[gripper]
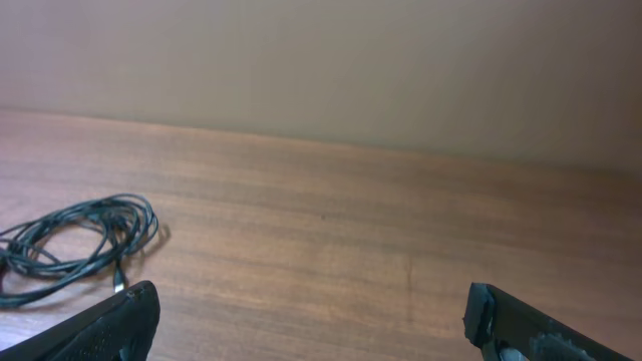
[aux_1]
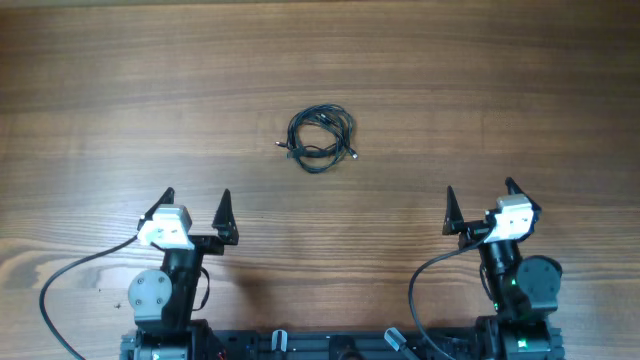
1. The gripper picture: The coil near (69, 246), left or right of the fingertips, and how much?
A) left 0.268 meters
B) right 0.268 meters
A)
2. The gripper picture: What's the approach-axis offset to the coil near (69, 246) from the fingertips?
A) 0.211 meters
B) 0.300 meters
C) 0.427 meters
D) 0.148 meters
A)
